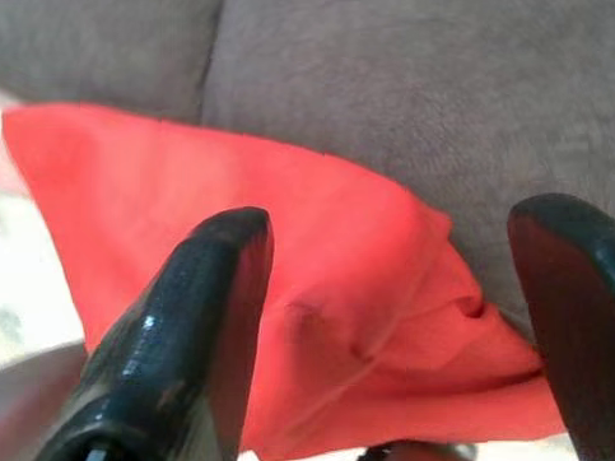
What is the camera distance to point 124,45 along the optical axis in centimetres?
37.0

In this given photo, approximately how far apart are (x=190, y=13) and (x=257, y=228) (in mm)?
318

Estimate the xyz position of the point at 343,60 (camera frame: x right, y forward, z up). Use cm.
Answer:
(1.8, 25.7, 8.7)

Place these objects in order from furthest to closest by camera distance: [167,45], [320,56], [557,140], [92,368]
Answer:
[167,45] → [320,56] → [557,140] → [92,368]

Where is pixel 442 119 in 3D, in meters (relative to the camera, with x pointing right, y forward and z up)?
(0.062, 0.230, 0.051)

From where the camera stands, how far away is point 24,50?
40.0 cm

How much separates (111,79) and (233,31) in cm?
11.2

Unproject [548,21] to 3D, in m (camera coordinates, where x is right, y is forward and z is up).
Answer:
(0.104, 0.211, 0.090)

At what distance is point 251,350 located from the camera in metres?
0.085

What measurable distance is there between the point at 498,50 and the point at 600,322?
18.2 cm

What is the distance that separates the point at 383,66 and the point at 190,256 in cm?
20.0

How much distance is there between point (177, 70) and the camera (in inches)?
14.36

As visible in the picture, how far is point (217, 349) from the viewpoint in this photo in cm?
6.3

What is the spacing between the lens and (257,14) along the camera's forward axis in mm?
301

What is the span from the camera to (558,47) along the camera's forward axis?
0.685 ft

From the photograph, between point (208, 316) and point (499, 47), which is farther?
point (499, 47)

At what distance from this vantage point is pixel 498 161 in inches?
8.60

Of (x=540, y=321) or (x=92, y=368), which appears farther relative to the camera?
(x=540, y=321)

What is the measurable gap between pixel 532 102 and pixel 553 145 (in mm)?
21

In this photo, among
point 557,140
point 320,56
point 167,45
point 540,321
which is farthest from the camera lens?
point 167,45

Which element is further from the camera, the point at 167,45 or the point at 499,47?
the point at 167,45

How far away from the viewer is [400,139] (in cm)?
24.0

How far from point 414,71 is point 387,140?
3.5cm
